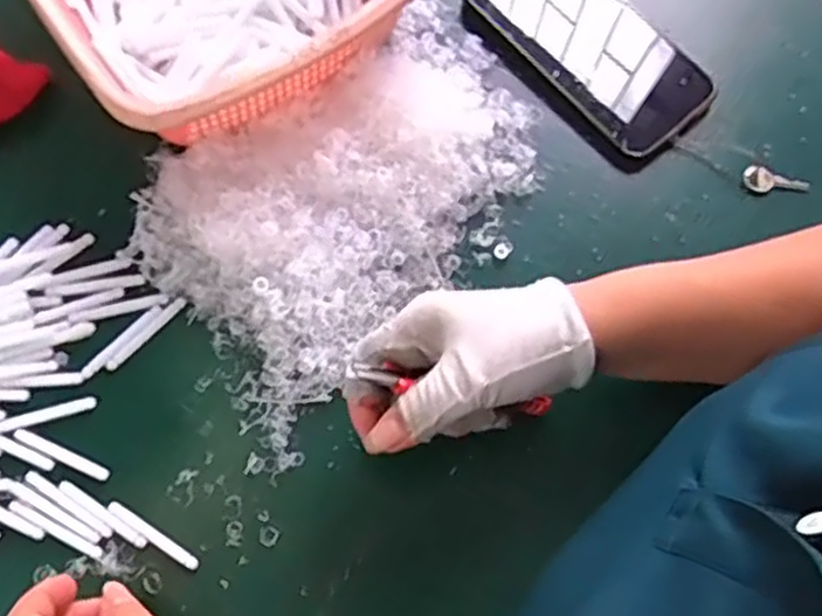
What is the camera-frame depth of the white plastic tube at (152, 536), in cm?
43.7
